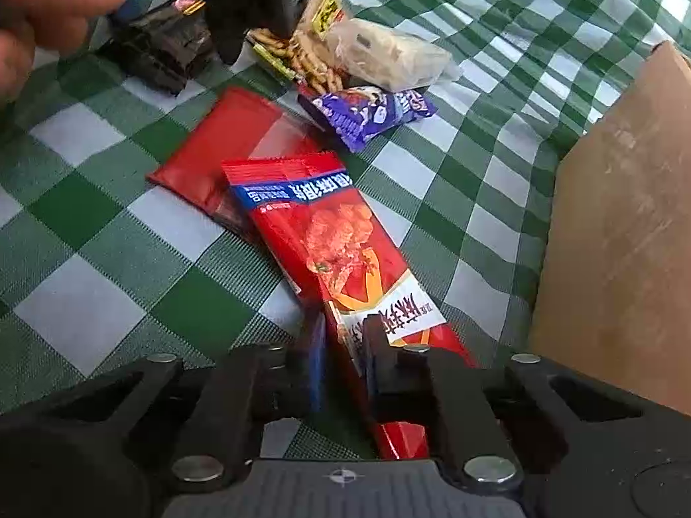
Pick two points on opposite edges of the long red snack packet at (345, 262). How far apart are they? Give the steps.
Physical span ~ 3.7 cm
Endpoints: (296, 292), (388, 237)
Apparent span = sqrt((388 - 296)**2 + (292 - 237)**2) = 107 px
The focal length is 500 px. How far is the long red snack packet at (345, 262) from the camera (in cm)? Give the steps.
Depth = focal length * physical span / apparent span = 500 * 3.7 / 107 = 17.3 cm
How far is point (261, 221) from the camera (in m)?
0.175
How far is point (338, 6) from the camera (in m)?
0.285
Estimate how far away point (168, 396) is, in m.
0.078
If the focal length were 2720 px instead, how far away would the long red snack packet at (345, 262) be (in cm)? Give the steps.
Depth = focal length * physical span / apparent span = 2720 * 3.7 / 107 = 94.1 cm
